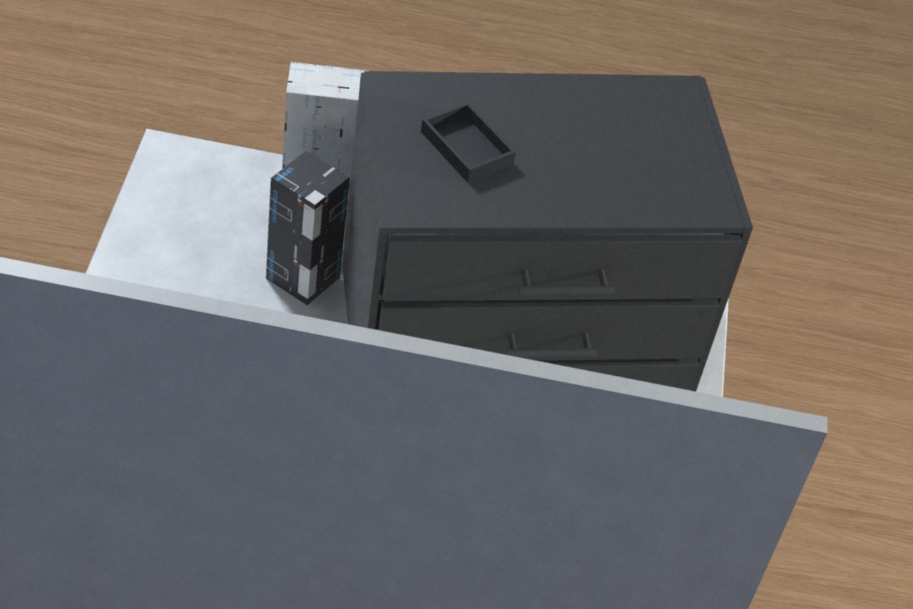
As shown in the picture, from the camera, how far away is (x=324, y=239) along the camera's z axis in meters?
2.251

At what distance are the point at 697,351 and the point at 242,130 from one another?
173.4 cm

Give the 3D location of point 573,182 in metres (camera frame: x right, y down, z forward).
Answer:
(0.140, -0.146, 2.030)

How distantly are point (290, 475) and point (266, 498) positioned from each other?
5.6 centimetres

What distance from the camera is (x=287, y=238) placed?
2.256 m

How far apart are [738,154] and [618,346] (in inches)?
69.03

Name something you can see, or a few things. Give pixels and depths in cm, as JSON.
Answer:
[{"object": "box", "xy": [306, 227], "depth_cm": 221.5}]

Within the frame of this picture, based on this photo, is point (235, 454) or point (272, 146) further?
point (272, 146)

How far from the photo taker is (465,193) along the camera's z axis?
199.5 centimetres

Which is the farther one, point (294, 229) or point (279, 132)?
point (279, 132)

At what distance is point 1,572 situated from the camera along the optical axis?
2.056 m

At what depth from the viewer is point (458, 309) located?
2.044 meters

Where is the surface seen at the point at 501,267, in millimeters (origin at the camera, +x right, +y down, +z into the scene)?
(53, -44, 1997)

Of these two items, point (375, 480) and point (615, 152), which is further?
point (615, 152)

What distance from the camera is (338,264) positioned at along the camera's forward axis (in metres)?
2.332

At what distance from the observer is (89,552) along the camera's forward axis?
1994 millimetres

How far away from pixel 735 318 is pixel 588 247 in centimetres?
152.2

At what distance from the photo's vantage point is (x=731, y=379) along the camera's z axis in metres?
3.338
